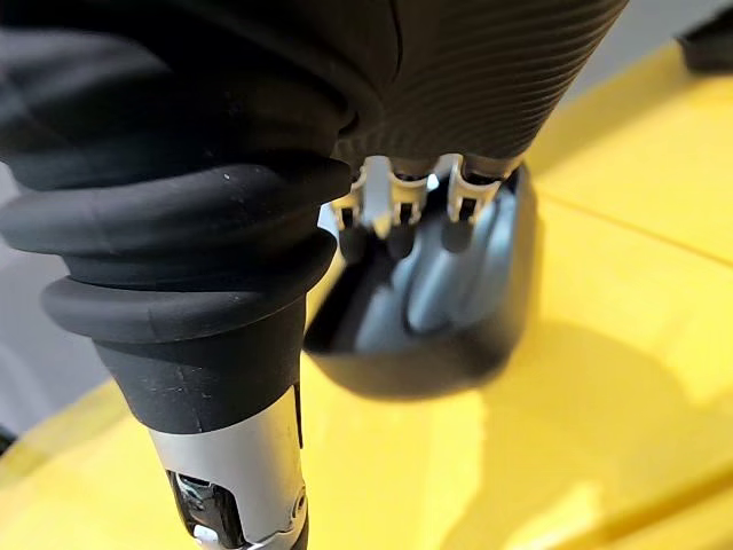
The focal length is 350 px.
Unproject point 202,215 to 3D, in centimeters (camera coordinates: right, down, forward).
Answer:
(-2.2, -1.1, 5.0)

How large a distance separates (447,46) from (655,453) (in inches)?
5.65

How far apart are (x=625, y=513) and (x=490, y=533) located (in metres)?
0.045

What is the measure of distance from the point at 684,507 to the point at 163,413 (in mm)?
158

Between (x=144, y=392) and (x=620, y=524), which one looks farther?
(x=620, y=524)

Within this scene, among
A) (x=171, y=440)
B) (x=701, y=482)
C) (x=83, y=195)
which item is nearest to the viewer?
(x=83, y=195)

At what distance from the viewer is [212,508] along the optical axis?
0.247 ft

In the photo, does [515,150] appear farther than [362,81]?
Yes

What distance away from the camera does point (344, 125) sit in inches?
2.59

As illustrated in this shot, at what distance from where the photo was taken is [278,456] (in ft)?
0.269

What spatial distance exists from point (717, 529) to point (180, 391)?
0.529ft

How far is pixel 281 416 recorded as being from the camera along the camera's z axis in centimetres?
8.1

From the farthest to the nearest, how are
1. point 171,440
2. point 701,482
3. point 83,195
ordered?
point 701,482 → point 171,440 → point 83,195

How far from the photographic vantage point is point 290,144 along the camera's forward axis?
2.21 inches

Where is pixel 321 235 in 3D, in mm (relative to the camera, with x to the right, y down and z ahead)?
(-8, -11, 72)

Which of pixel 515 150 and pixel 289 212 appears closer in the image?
pixel 289 212

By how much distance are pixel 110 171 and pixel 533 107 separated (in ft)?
0.267

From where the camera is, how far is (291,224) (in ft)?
0.204

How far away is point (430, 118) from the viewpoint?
0.078 m

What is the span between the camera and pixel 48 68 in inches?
1.56

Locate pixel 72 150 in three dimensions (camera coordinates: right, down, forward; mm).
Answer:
(-39, -19, 47)

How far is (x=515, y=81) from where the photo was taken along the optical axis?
0.068 meters

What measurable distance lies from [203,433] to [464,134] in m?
0.089
